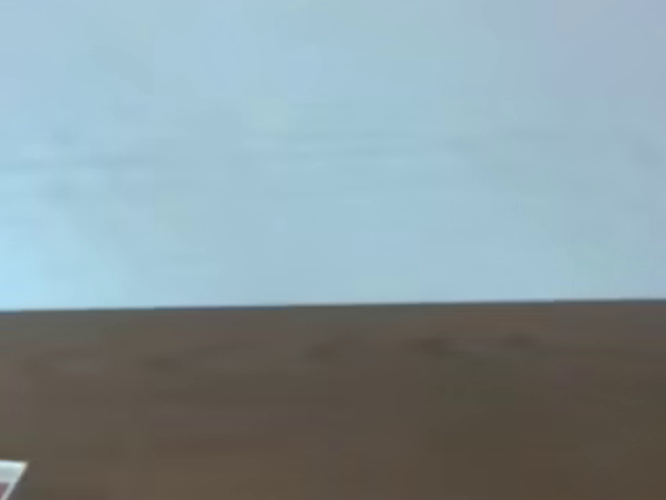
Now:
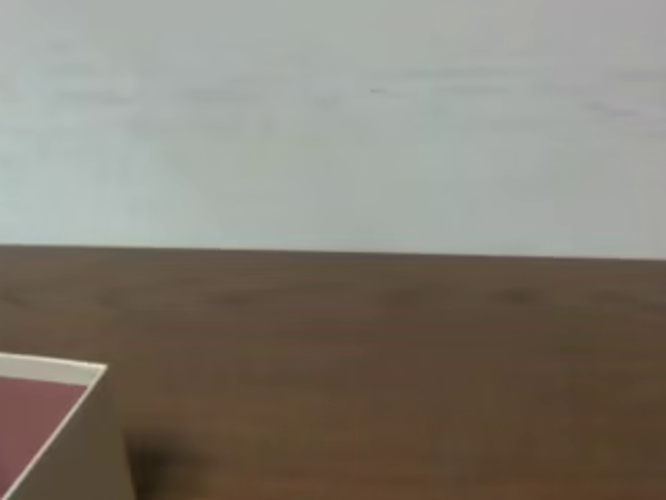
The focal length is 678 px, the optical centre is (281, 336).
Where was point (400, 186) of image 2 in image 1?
[324, 240]
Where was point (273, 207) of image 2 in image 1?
[202, 265]
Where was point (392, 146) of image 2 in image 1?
[313, 204]
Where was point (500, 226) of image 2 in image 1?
[421, 274]
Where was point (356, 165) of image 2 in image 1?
[280, 222]
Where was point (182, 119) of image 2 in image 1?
[106, 185]
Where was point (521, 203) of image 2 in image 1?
[439, 252]
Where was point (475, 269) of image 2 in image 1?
[400, 318]
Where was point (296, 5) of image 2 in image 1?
[211, 74]
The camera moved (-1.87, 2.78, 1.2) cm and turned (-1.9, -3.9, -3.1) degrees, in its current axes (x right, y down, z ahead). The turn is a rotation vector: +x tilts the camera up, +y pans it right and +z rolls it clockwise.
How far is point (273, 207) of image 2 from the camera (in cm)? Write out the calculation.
Same point in image 1: (202, 265)
Lens distortion: small
Corrected for the turn = (202, 265) rotated by (1.9, 3.9, 3.1) degrees = (253, 240)
Disparity in y = 240 - 207 = 33 px
Pixels from centre = 240 - 336 = -96 px
Depth = (focal length * move down - pixels from centre * move ahead) / disparity = (678 * 2.78 - (-96) * 1.2) / 33 = (1884.84 - (-115.2)) / 33 = 2000.04 / 33 = 60.6 cm
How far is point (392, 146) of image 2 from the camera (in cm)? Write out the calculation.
Same point in image 1: (313, 204)
Lens distortion: small
Corrected for the turn = (313, 204) rotated by (1.9, 3.9, 3.1) degrees = (368, 183)
Disparity in y = 183 - 146 = 37 px
Pixels from centre = 183 - 336 = -153 px
Depth = (focal length * move down - pixels from centre * move ahead) / disparity = (678 * 2.78 - (-153) * 1.2) / 37 = (1884.84 - (-183.6)) / 37 = 2068.44 / 37 = 55.9 cm
